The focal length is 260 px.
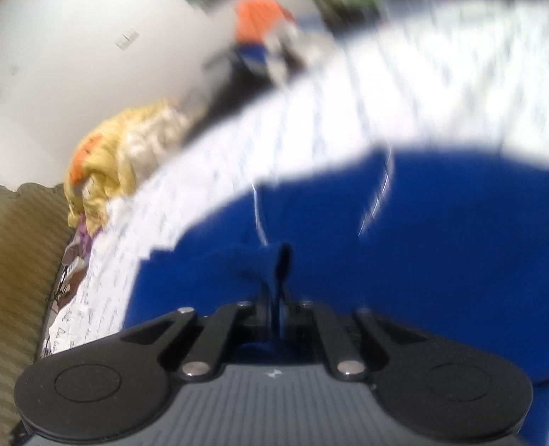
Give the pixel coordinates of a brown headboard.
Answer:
(19, 274)

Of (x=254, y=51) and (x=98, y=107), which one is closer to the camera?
(x=254, y=51)

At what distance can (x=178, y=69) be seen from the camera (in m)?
1.729

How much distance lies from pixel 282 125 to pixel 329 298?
0.321m

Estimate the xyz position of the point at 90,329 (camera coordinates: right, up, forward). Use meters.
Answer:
(-0.418, -0.238, 0.459)

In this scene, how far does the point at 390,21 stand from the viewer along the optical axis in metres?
0.444

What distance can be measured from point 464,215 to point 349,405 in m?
0.188

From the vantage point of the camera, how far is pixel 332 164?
29.7cm

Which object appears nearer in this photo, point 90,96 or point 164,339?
point 164,339

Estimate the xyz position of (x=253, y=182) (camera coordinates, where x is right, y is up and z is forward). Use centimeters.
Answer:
(-2.9, 5.7, 37.2)

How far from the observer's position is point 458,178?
0.610 feet

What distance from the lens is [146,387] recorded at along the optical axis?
45mm

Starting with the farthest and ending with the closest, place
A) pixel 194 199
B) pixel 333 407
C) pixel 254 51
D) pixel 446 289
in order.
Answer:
pixel 254 51 → pixel 194 199 → pixel 446 289 → pixel 333 407

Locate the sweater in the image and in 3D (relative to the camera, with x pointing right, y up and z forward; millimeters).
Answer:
[419, 257], at (109, -25, 177)

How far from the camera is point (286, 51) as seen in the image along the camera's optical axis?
1.908ft

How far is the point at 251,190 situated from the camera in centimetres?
36.2

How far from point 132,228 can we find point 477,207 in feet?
2.169

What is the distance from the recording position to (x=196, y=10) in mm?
1486

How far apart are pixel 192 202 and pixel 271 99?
28.2 centimetres
